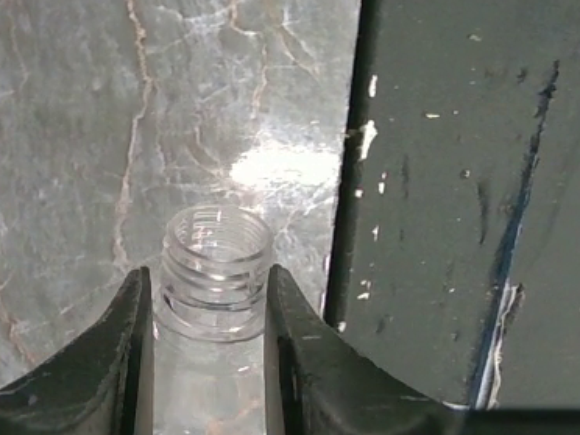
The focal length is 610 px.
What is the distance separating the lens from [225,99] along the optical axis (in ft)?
0.617

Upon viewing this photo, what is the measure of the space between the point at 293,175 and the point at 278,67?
0.036 meters

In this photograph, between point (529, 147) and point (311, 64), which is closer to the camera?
point (311, 64)

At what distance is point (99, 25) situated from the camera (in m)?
0.171

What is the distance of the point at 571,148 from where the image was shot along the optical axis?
0.714 ft

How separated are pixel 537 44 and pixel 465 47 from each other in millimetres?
23

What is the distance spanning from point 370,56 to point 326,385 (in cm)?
13.5

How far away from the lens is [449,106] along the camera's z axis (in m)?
0.204

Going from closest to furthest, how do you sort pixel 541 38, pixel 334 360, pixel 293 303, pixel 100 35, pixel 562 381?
pixel 334 360
pixel 293 303
pixel 100 35
pixel 541 38
pixel 562 381

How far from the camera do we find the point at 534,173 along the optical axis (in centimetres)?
21.9

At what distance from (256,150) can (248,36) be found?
3.6 centimetres

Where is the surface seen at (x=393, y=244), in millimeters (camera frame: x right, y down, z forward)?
(36, 9, 222)

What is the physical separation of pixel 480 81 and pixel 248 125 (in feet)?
0.249

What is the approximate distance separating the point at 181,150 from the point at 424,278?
10.1 centimetres

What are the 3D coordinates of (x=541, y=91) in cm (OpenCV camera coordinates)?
(8.1, -4.1, 20.7)

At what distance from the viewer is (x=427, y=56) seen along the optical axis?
19.6cm

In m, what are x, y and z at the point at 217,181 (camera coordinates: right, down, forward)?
(-0.024, -0.012, 0.199)

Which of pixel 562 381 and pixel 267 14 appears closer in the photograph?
pixel 267 14

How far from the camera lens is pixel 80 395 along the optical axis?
77 mm

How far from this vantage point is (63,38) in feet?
0.559

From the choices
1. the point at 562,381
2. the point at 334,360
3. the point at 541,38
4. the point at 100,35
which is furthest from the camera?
the point at 562,381

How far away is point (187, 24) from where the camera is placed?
0.177 metres

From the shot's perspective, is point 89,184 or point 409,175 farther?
point 409,175
